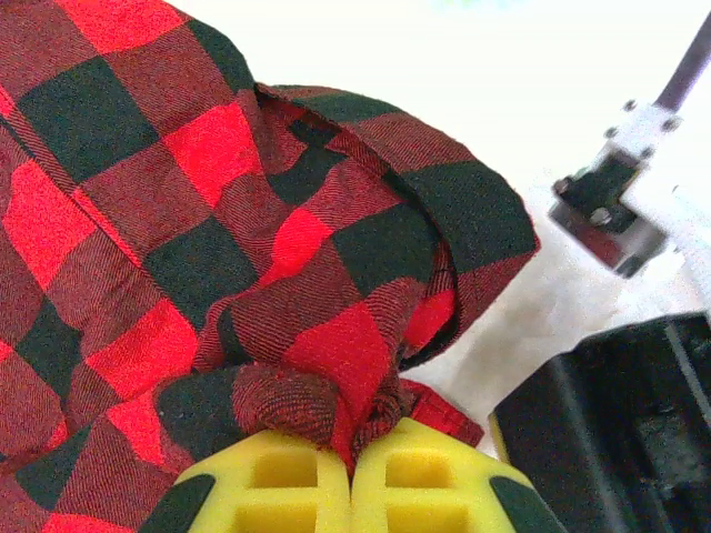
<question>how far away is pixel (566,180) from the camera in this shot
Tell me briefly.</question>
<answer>The camera is 16.0 centimetres from pixel (566,180).</answer>
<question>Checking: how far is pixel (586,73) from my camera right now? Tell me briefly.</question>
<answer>It's roughly 25.4 centimetres from the lens.</answer>
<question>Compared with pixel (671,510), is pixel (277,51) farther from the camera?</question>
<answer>yep</answer>
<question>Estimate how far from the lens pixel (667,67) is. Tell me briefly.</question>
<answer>About 25.8 centimetres.</answer>
